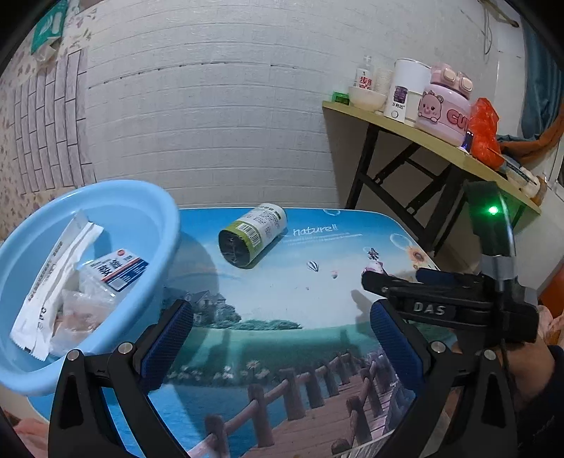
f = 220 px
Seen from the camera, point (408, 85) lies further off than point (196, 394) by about 28.9 cm.
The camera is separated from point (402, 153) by 62.2 cm.
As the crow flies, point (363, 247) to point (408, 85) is 51.7 cm.
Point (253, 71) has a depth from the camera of 55.1 cm.
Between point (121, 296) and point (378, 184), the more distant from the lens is point (378, 184).
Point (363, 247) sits 32.2 cm from the camera.
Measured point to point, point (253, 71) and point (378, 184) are 56.5 cm apart.
